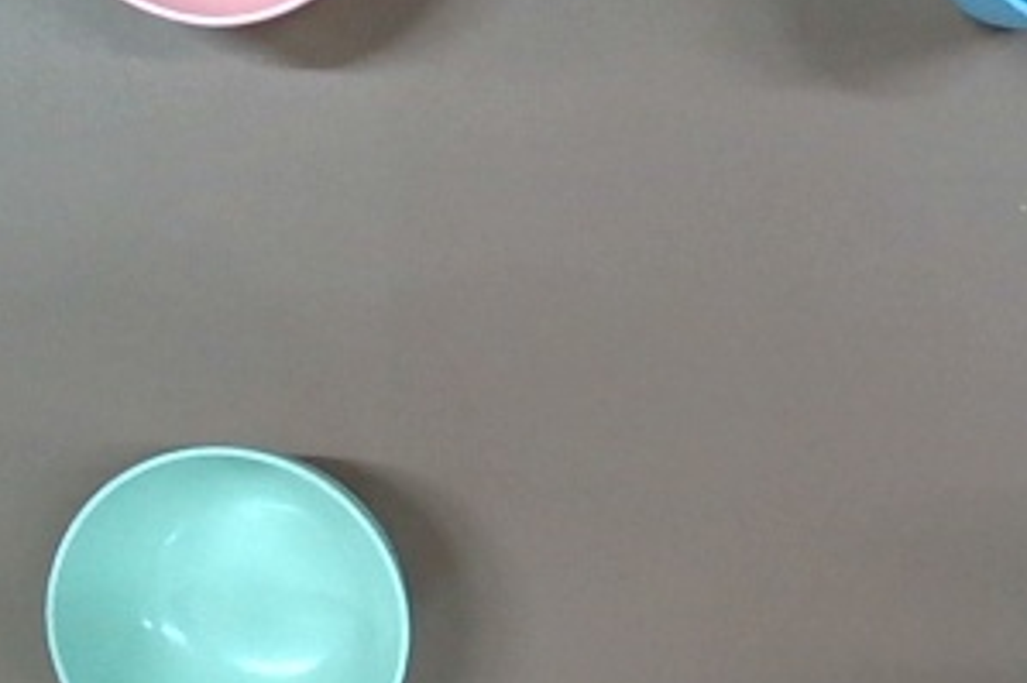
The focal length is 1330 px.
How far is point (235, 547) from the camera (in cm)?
53.1
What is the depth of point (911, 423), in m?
0.526
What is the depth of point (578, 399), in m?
0.527
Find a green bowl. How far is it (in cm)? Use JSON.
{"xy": [228, 598], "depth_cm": 53.5}
